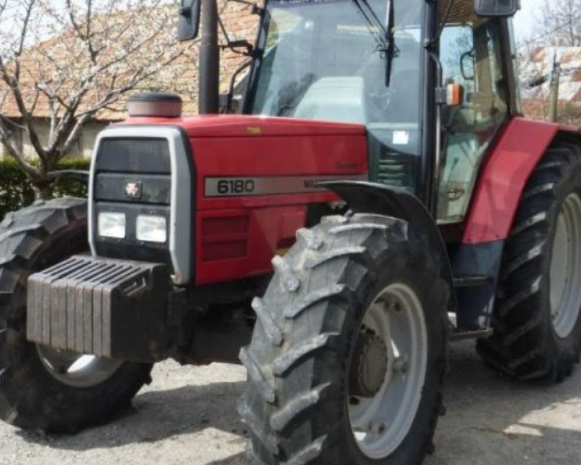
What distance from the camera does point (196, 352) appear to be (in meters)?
4.29

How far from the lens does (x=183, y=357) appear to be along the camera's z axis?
4.27 m

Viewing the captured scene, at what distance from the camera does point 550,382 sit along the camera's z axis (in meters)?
5.72

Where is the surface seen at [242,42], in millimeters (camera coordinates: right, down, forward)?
(-272, -1077, 5340)

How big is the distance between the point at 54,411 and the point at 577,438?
2639 mm

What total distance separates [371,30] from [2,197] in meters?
9.82

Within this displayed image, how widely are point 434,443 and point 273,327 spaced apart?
1.50 metres

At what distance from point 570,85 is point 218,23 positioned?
933 inches

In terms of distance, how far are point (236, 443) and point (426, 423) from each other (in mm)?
1039

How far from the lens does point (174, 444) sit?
15.4 ft

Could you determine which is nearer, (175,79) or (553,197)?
(553,197)

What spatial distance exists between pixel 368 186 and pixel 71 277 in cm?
131

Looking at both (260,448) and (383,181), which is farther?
(383,181)

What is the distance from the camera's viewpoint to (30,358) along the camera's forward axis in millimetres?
4524

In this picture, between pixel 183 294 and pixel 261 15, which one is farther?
pixel 261 15

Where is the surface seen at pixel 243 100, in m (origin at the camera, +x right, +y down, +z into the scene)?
(-0.28, -0.77, 5.50)

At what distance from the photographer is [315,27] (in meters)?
5.29

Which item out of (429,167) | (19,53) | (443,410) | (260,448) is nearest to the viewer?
(260,448)

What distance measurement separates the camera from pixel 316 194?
15.2ft

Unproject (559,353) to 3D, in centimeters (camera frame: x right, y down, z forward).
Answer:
(163, 74, 573)

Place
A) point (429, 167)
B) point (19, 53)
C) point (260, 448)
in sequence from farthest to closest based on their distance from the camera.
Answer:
point (19, 53) > point (429, 167) > point (260, 448)

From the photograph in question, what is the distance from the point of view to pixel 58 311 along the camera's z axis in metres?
3.94

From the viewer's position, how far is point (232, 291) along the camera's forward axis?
4.39 metres
